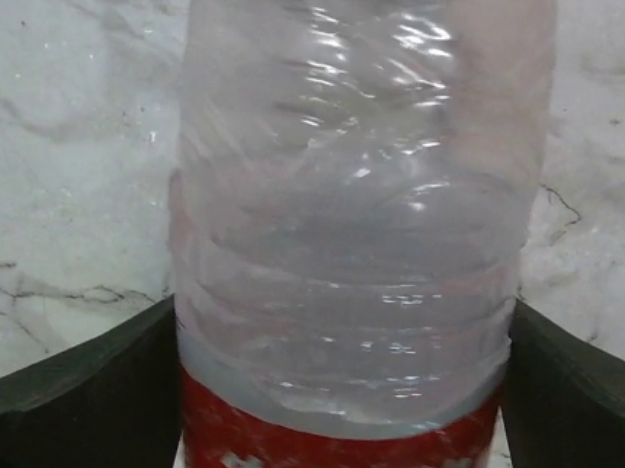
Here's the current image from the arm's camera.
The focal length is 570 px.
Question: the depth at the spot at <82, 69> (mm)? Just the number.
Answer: 138

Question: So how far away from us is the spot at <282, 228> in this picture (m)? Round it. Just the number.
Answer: 0.12

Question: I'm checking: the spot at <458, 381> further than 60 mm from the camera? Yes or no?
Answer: Yes.

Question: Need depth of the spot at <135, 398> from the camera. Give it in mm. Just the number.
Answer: 112

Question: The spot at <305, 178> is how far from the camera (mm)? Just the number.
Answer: 129

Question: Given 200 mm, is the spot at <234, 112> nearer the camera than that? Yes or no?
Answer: Yes.

